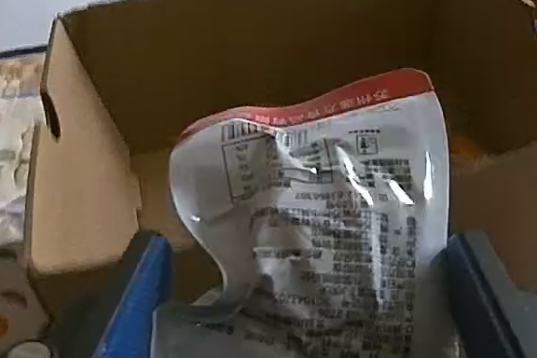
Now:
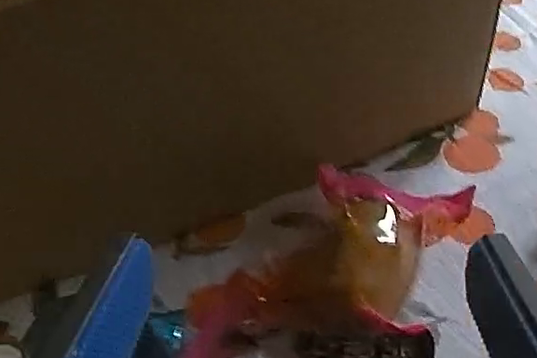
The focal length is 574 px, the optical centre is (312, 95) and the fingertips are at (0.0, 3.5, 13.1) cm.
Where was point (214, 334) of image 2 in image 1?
out of view
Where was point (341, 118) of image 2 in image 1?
[518, 266]
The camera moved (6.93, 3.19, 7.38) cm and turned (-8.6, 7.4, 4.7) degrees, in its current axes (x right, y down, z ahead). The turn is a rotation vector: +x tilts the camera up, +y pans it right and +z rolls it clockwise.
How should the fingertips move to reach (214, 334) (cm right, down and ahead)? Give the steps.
In image 1: out of view, so can't triangulate
Depth ≈ 18.0 cm
Right of the camera ≈ -3.3 cm
Down from the camera ≈ 8.0 cm
From the fingertips = (right, down, depth) - fingertips = (-3.3, 8.0, 18.0) - (0.0, 3.5, 13.1) = (-3.3, 4.5, 4.9) cm
Between the fingers? no
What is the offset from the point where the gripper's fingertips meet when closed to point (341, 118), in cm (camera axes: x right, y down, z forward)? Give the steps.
In image 1: (518, 266)
Lens distortion: too large to triangulate
Depth ≈ 22.9 cm
Right of the camera = (x - centre x) * depth / focal length = (341 - 312) * 22.9 / 574 = 1.2 cm
Down from the camera = (y - centre y) * depth / focal length = (118 - 95) * 22.9 / 574 = 0.9 cm
From the fingertips = (right, down, depth) - fingertips = (1.2, 0.9, 22.9) - (0.0, 3.5, 13.1) = (1.2, -2.6, 9.8) cm
Between the fingers? no
